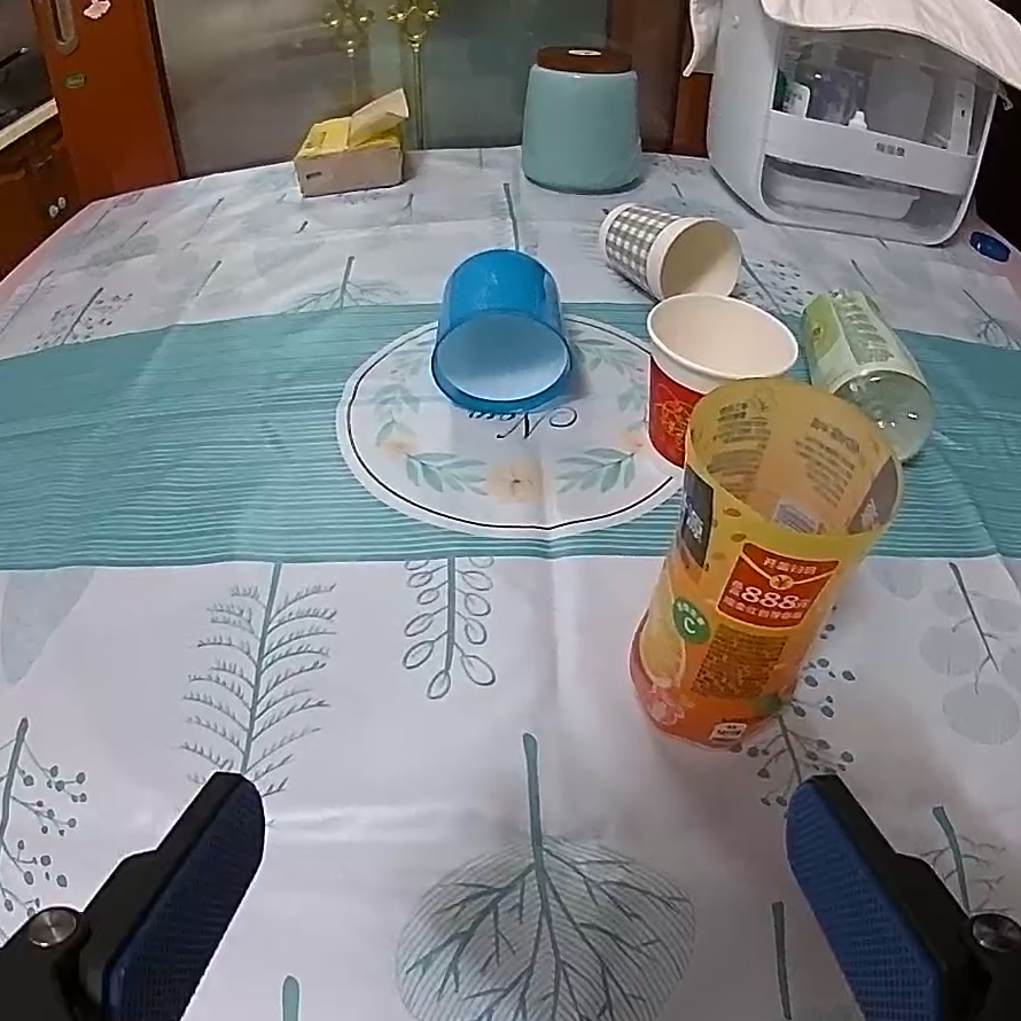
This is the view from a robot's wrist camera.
1. If you removed whichever of the blue cup located at (498, 355) or the orange juice-label cup located at (792, 480) is further right in the image, which would remain?
(1) the orange juice-label cup
(2) the blue cup
2
2. Someone sharing the camera's viewpoint is told to glance toward the orange juice-label cup located at (792, 480). With 12 o'clock straight ahead, should they glance nearer 3 o'clock or 9 o'clock?
(1) 9 o'clock
(2) 3 o'clock
2
3. Which side edge, right or left, would the red paper cup located at (708, 340) leave the frame through if it took the longest horizontal path out?
(1) right
(2) left
2
4. To tow the red paper cup located at (708, 340) over to the blue cup located at (498, 355), which way should the robot drag it, right or left?
(1) right
(2) left
2
5. Which side edge, left or right, would the tissue box located at (351, 153) leave the frame through if it took the shortest horizontal path out?
(1) left
(2) right
1
